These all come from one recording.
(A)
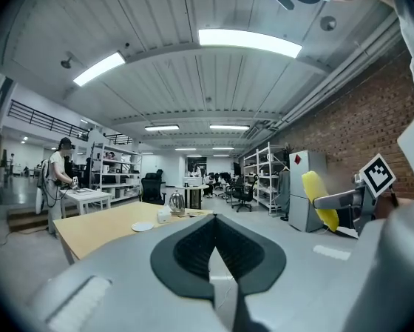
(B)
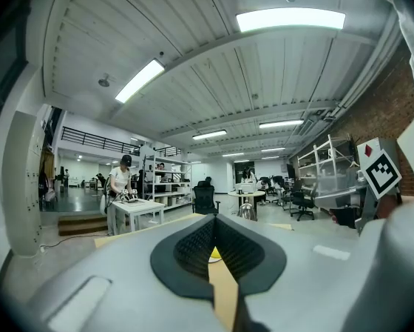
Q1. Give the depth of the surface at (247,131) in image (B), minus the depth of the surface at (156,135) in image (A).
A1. -2.8 ft

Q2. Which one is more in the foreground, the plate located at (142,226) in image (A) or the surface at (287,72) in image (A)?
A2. the plate located at (142,226) in image (A)

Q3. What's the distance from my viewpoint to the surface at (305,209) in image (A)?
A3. 4.8 ft

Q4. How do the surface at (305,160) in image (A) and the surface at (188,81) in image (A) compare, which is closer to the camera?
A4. the surface at (305,160) in image (A)

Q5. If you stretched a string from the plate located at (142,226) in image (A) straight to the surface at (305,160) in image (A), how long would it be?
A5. 7.7 ft

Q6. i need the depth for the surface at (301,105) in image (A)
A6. 5.4 ft

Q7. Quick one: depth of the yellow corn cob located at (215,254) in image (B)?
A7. 1.6 ft

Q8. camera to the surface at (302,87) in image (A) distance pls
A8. 5.0 ft

